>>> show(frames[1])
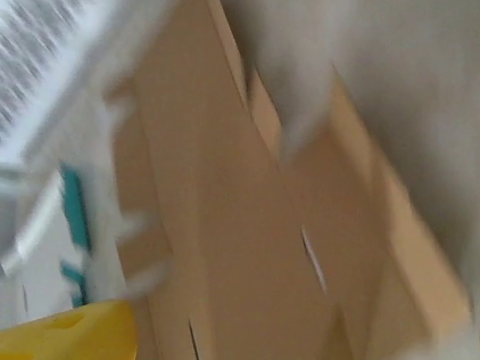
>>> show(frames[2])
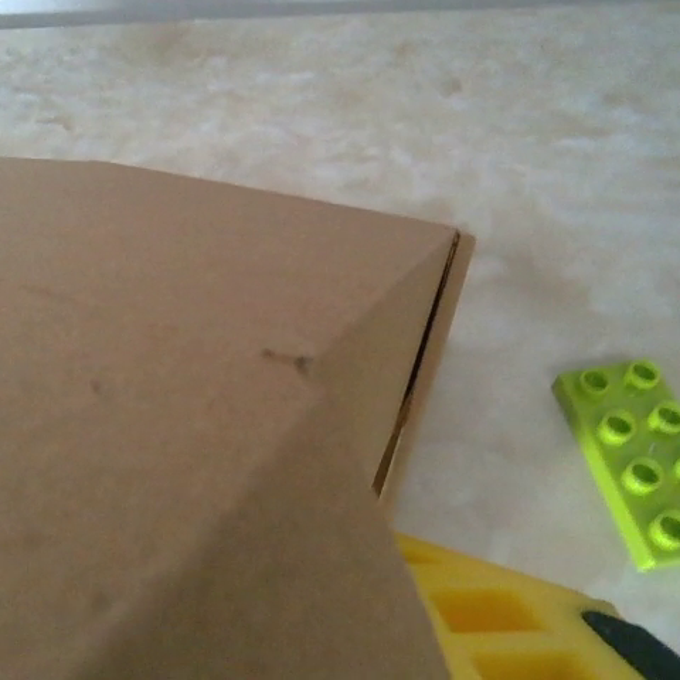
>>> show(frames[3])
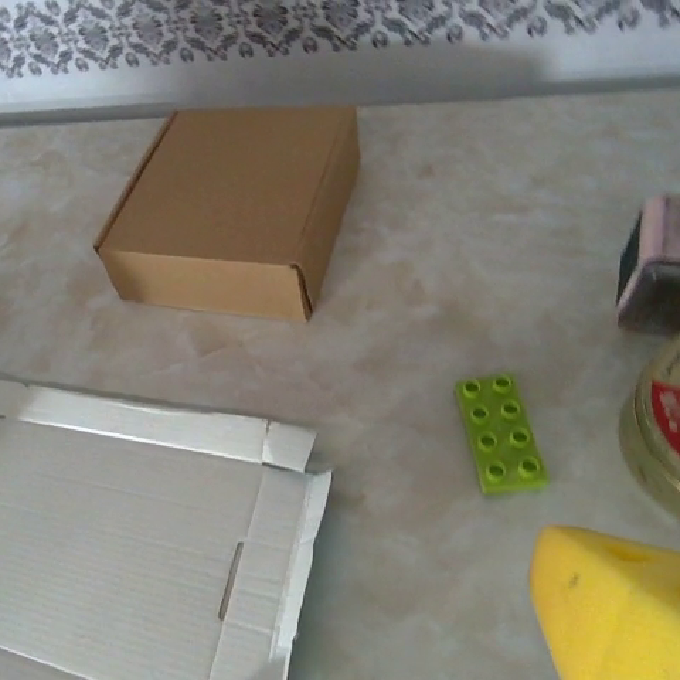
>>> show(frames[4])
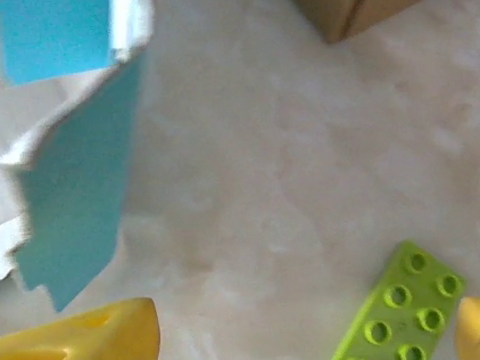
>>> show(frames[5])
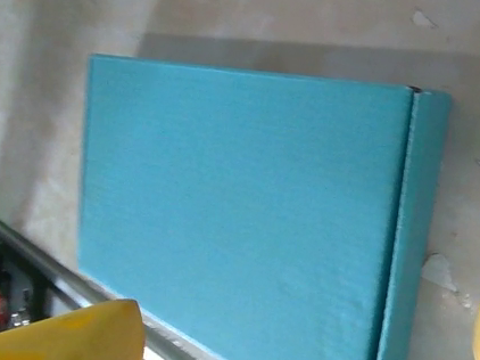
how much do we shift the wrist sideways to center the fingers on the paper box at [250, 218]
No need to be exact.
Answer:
23 millimetres to the left, approximately.
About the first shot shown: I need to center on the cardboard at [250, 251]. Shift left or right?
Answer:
It's left for the cardboard at [250, 251].
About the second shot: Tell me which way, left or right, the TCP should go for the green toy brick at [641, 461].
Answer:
Right!
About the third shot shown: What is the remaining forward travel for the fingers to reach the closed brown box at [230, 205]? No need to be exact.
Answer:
I'd say 312 millimetres.
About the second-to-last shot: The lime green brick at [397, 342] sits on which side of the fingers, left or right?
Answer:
Right, judging by the image.
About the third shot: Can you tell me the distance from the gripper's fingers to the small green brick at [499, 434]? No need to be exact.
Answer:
233 millimetres from the fingertips.
